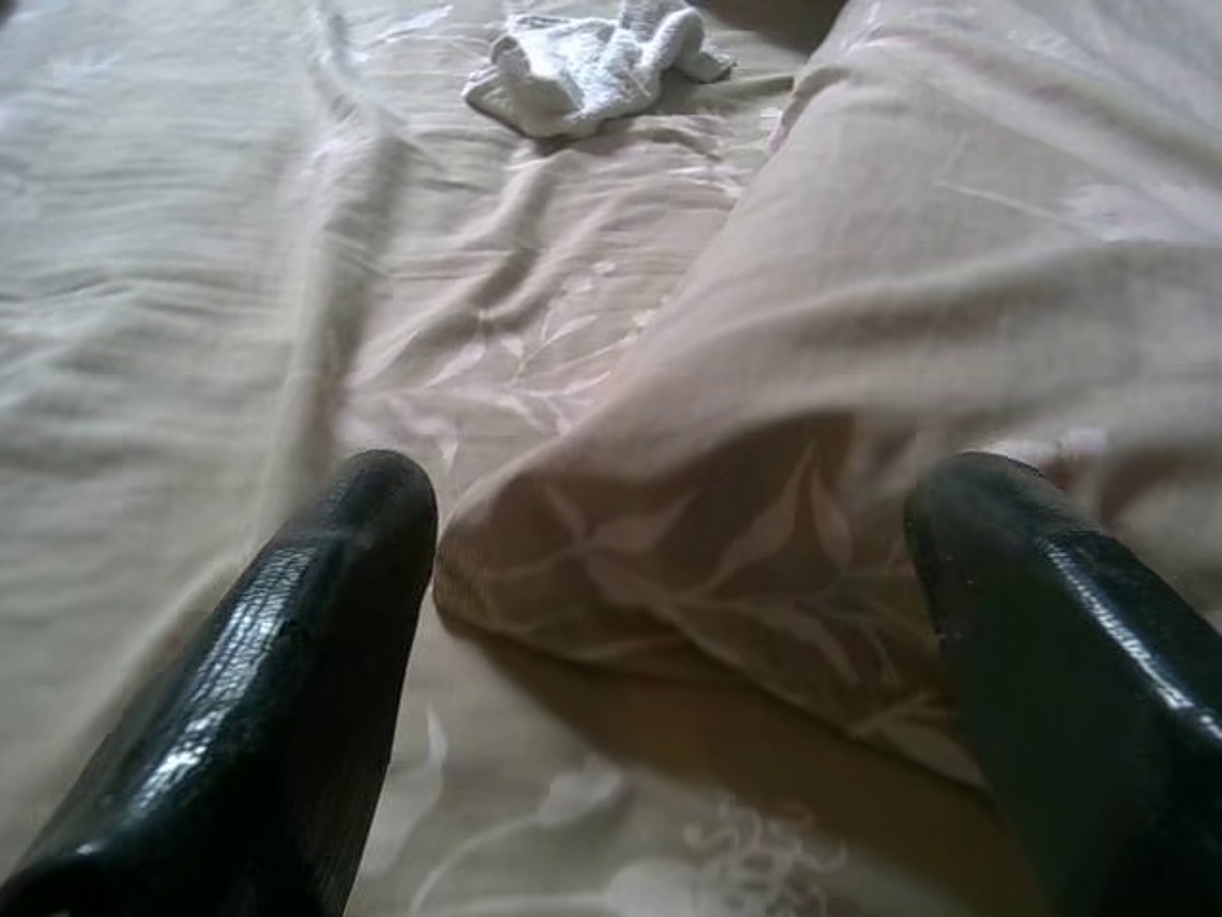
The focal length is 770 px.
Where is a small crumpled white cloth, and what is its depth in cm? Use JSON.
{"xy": [583, 56], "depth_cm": 51.5}
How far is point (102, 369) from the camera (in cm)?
34.0
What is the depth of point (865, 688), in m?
0.23
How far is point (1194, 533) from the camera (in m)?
0.18
